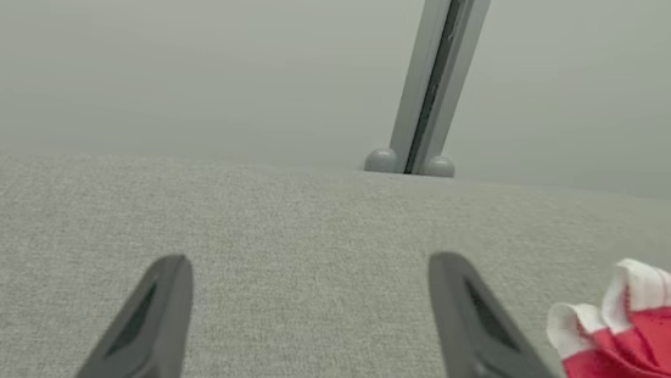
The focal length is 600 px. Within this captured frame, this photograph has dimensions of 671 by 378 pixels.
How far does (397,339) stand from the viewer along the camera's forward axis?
0.253m

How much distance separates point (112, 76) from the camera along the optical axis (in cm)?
67.0

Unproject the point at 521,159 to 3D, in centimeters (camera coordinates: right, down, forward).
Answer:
(24.5, -3.8, 79.4)

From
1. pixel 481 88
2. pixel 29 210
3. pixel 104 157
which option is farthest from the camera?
pixel 481 88

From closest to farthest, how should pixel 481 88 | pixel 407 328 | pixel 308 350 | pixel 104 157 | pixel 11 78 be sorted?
pixel 308 350, pixel 407 328, pixel 104 157, pixel 11 78, pixel 481 88

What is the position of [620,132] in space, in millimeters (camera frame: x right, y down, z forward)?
(371, -73, 789)

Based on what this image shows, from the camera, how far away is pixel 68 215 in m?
0.305

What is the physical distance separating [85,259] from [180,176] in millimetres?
109

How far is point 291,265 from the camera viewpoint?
293 millimetres

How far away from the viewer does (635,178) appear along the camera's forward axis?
827 mm

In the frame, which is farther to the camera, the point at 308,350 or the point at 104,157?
the point at 104,157

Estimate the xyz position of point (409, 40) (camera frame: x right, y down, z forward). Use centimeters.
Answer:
(8.5, -16.9, 70.2)

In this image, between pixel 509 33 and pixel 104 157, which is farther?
pixel 509 33

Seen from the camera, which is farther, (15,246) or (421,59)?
(421,59)

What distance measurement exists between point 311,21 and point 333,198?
1.175 feet

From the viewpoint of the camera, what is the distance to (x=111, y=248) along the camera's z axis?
0.282 m

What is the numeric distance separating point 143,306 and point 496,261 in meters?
0.262

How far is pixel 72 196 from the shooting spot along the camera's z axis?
0.326 metres

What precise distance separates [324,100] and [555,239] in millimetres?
412

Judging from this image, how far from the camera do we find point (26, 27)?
24.80 inches

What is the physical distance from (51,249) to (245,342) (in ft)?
0.355

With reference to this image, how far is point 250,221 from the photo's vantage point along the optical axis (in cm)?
32.8

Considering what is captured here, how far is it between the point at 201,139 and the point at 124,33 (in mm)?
146
